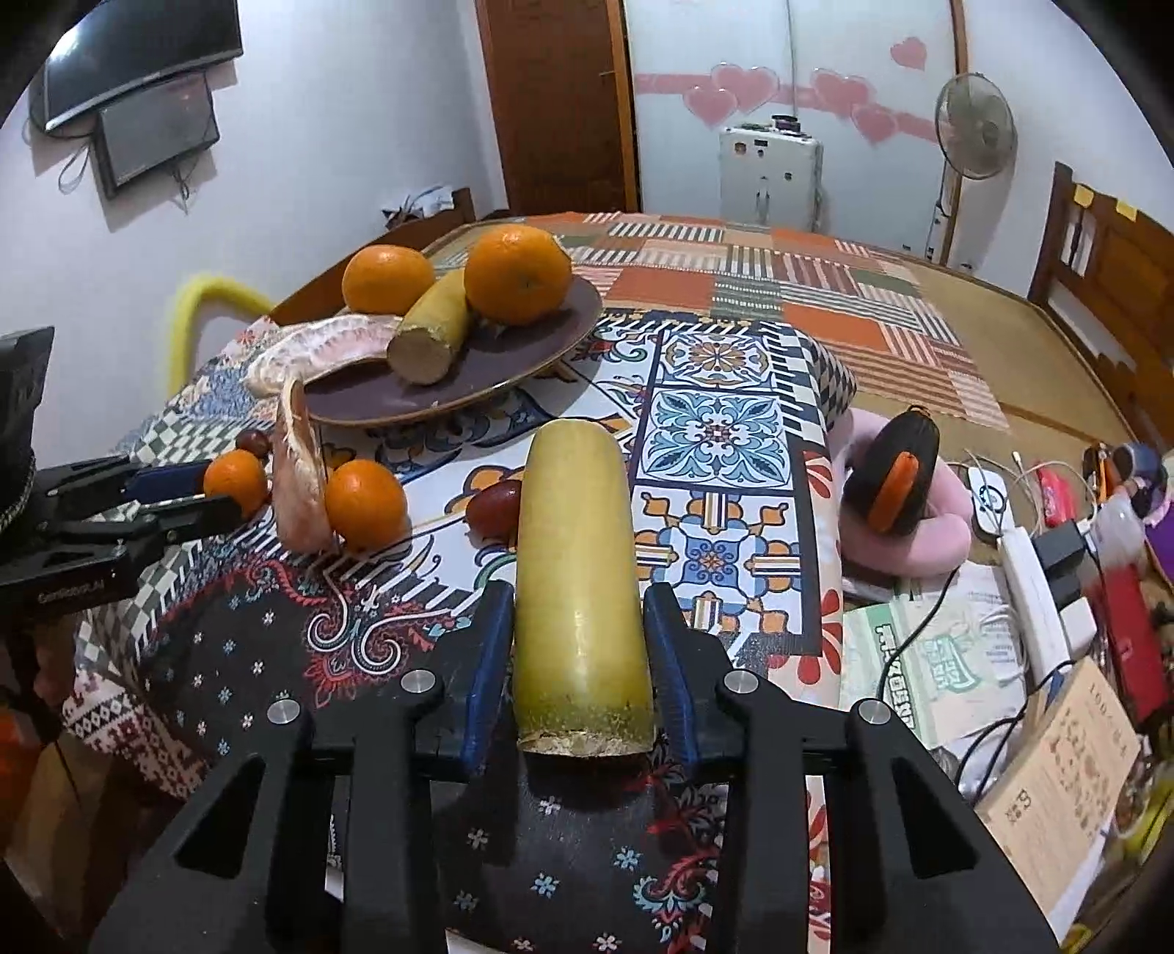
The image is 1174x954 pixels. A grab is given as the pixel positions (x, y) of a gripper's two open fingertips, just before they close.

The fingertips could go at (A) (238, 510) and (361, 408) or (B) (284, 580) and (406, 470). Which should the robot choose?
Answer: B

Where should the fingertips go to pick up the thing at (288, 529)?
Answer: [[247, 556], [392, 459]]

